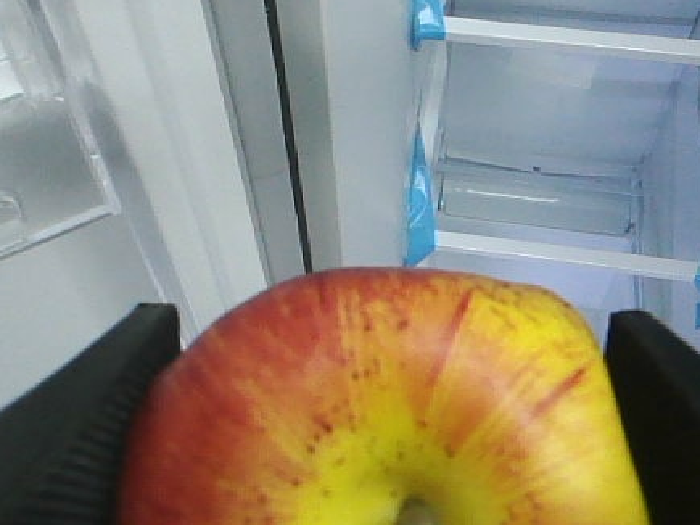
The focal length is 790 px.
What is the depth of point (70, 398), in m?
0.09
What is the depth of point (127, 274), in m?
0.37
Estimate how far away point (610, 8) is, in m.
0.94
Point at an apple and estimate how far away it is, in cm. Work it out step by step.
Pixel: (391, 435)
Edges: (139, 423), (620, 423)
Size in pixels = 620 − 139 = 481 px
True size ≈ 5.8 cm
Distance = focal length × true size ÷ size in pixels = 790 × 5.8 ÷ 481 = 9.5 cm
